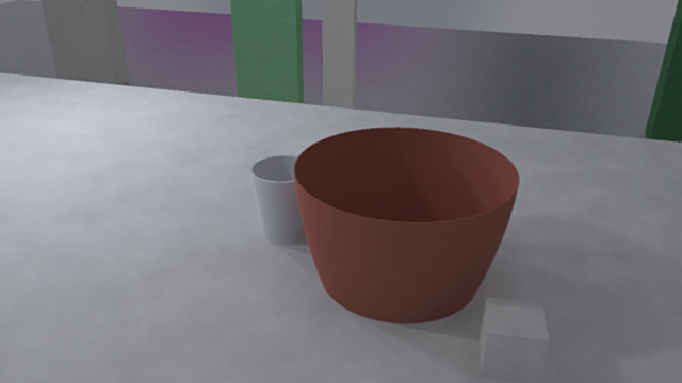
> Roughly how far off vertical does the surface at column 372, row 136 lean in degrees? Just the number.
4
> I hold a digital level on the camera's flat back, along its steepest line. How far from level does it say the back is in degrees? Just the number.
63
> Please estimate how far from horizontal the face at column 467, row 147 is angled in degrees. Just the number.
86
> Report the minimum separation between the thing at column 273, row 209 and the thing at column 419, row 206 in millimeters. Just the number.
11
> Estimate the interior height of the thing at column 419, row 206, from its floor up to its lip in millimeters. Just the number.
123
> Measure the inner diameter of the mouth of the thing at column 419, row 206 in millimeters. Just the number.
222
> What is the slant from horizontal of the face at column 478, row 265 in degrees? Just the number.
78
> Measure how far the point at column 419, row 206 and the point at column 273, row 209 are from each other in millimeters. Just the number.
177
